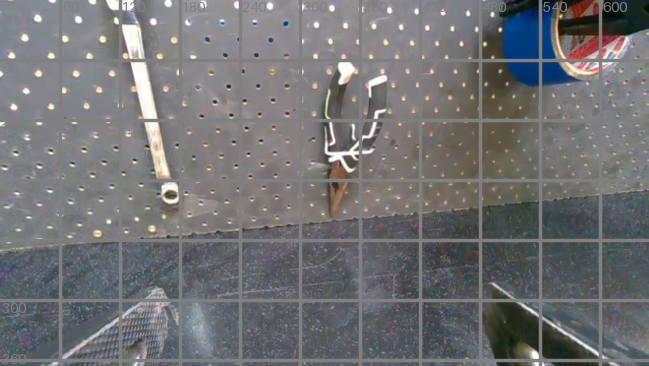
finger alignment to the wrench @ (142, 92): Left by 164 mm / up by 19 mm.
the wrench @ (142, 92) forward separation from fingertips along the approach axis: 206 mm.
